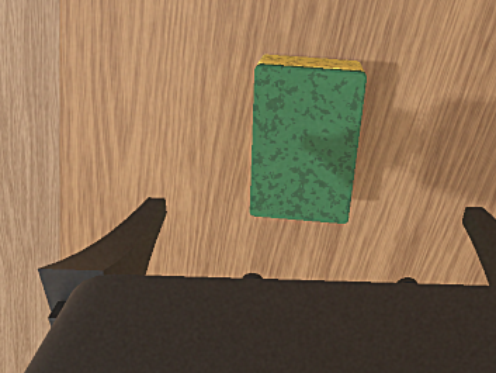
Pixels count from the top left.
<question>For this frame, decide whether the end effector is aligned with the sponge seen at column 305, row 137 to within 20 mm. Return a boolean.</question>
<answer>true</answer>
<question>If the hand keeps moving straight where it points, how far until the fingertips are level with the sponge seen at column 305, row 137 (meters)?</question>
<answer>about 0.076 m</answer>
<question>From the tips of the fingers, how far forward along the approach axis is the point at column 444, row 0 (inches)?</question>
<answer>about 4.5 in</answer>
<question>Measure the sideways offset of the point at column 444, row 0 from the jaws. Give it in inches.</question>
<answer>right: 2.8 in</answer>
